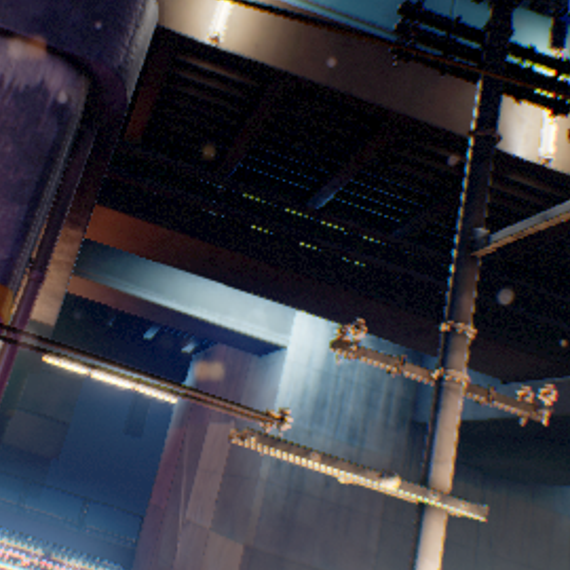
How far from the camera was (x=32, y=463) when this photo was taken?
51.4 metres

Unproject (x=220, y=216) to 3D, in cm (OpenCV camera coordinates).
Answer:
(-125, -128, 1236)

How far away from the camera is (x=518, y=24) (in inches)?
436

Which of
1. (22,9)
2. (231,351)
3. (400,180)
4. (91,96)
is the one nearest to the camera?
(22,9)

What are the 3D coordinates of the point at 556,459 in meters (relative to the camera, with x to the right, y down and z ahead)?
(5.43, 3.59, 16.37)

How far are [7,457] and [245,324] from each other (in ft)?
134

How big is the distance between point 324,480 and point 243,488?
6.55ft

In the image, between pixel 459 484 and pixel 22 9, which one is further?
pixel 459 484

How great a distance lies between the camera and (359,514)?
17.9 m

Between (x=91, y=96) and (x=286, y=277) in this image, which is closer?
(x=91, y=96)

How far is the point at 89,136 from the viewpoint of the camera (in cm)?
829

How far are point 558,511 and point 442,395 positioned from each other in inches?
631

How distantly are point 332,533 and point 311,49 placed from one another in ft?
39.8

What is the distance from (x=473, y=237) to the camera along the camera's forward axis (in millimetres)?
6020

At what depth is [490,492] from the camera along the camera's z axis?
1932 cm

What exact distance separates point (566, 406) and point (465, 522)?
5.88m

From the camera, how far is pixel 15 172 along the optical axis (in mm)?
6988

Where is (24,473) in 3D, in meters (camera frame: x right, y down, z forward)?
(-20.57, 14.83, 51.02)

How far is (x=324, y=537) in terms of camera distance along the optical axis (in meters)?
17.4

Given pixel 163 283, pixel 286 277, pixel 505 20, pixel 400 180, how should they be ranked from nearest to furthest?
pixel 505 20 < pixel 400 180 < pixel 286 277 < pixel 163 283

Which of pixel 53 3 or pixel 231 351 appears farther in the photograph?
pixel 231 351

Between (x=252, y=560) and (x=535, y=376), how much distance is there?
7.47 metres

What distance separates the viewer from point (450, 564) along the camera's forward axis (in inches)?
727
